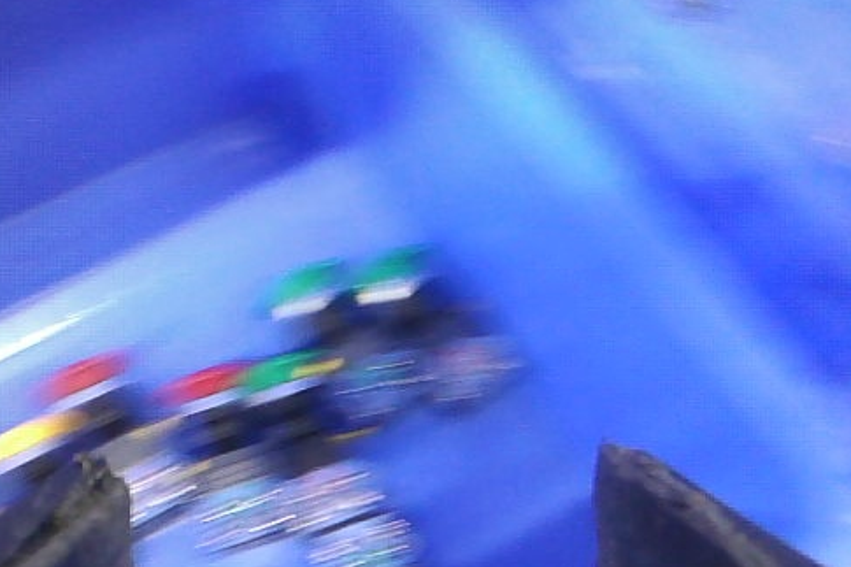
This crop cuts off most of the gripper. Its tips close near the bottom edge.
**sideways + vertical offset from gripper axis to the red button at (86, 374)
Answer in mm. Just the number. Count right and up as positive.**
-109, -81

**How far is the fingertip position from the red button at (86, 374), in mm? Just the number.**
278

